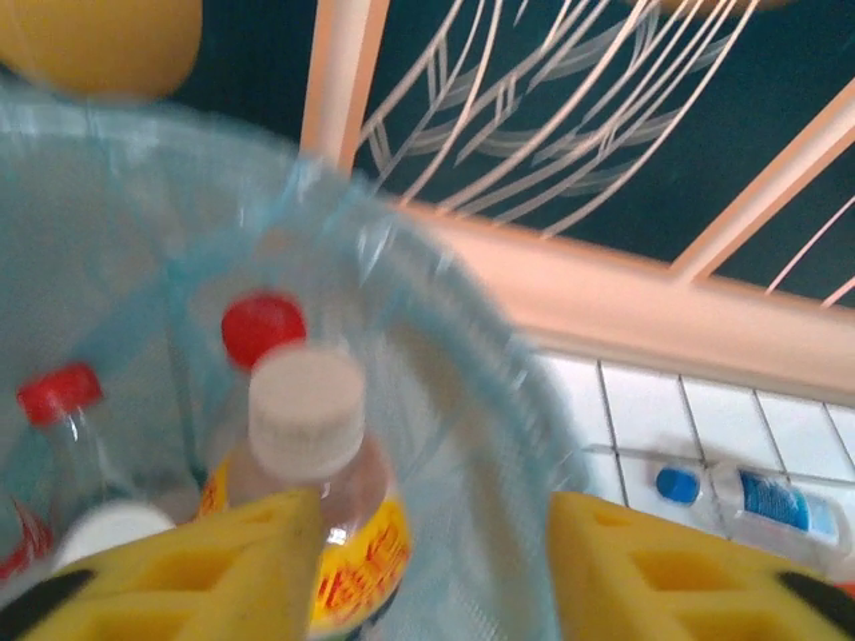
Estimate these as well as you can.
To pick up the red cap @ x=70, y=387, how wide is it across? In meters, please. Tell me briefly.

Measured across, the red cap @ x=70, y=387 comes to 0.019 meters.

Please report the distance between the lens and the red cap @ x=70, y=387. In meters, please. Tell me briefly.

Looking through the camera, the red cap @ x=70, y=387 is about 0.232 meters away.

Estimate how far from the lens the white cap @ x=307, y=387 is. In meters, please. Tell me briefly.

From the viewpoint of this photo, the white cap @ x=307, y=387 is 0.135 meters away.

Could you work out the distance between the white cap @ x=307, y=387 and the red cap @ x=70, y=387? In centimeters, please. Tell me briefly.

Taking depth into account, the white cap @ x=307, y=387 and the red cap @ x=70, y=387 are 16.1 centimeters apart.

